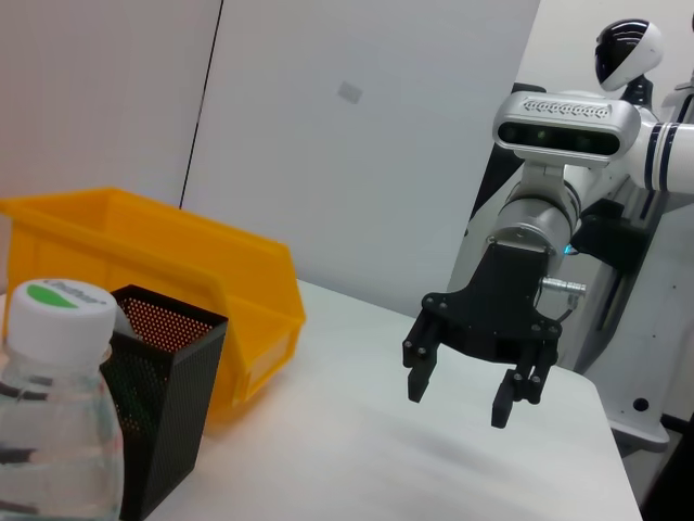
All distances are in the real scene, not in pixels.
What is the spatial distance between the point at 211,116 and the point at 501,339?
59.3cm

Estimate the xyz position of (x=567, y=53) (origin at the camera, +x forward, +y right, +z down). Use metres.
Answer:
(2.377, 0.811, -0.748)

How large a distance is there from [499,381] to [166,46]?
54.1 cm

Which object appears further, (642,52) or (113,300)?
(642,52)

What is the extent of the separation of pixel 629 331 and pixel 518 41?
1375mm

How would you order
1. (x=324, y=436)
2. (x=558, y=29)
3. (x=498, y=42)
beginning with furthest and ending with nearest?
(x=558, y=29) > (x=498, y=42) > (x=324, y=436)

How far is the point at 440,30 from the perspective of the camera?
84.2 centimetres

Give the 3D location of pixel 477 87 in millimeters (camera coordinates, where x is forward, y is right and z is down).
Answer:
(849, 176, -225)

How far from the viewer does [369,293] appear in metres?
0.931

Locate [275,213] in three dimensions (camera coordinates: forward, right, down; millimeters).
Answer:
(924, -90, -70)

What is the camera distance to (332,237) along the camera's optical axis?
920mm

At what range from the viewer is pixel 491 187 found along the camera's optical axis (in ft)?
7.445

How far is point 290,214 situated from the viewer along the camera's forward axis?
0.922 meters

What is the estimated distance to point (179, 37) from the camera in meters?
0.794

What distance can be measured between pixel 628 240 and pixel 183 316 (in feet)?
5.810

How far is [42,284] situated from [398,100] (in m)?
0.710

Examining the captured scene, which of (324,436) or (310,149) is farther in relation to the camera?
(310,149)

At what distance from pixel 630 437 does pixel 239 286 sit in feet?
5.619

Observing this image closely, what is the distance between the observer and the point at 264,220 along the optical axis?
929mm

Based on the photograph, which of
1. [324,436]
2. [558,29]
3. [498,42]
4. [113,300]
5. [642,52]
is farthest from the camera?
[558,29]

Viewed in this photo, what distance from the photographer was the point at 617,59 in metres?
1.906

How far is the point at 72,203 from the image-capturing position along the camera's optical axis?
0.561m
